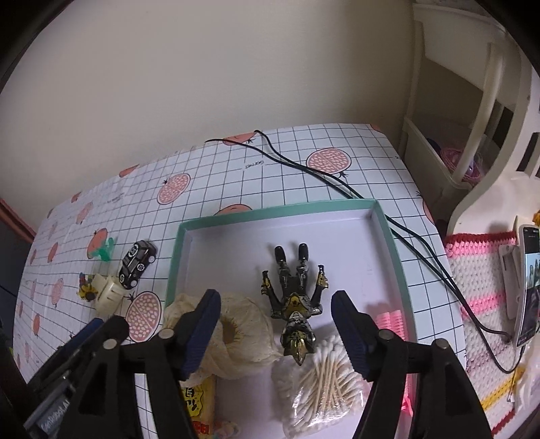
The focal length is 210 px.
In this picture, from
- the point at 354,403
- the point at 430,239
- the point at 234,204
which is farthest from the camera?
the point at 234,204

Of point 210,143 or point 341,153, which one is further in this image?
point 210,143

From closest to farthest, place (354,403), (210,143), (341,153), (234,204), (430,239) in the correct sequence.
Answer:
(354,403) → (430,239) → (234,204) → (341,153) → (210,143)

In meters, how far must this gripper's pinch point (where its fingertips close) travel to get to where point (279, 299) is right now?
0.068

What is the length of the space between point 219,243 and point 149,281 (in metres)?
0.113

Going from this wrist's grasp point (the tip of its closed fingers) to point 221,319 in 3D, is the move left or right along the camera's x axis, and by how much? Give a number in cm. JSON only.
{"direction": "left", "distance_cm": 4.6}

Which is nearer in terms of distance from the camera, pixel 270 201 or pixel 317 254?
pixel 317 254

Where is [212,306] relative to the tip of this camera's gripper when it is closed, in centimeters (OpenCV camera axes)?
(-3.3, -0.1, -3.0)

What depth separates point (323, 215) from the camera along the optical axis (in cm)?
22.9

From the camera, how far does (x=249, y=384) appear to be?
0.158m

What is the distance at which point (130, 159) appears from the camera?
1.378 feet

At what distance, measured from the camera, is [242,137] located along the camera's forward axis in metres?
0.360

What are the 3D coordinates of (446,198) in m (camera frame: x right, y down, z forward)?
(0.287, -0.065, 0.251)

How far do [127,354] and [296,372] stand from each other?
12.7 cm

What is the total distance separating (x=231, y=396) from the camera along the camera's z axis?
0.152 meters

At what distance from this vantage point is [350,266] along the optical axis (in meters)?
0.203

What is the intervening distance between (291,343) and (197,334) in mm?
84

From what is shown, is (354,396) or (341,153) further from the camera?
(341,153)

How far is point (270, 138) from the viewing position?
1.126 ft

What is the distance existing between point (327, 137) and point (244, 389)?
14.86 inches

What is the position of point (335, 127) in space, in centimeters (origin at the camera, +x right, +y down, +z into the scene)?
(11.6, -20.5, 33.6)

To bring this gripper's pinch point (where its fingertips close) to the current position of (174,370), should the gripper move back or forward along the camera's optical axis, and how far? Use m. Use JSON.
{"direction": "back", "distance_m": 0.071}

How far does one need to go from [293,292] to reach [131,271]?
0.211m

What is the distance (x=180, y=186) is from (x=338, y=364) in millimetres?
336

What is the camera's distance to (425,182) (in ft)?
1.047

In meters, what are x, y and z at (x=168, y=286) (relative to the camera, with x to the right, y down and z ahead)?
(-0.110, 0.051, 0.193)

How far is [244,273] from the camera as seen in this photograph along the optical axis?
0.713 ft
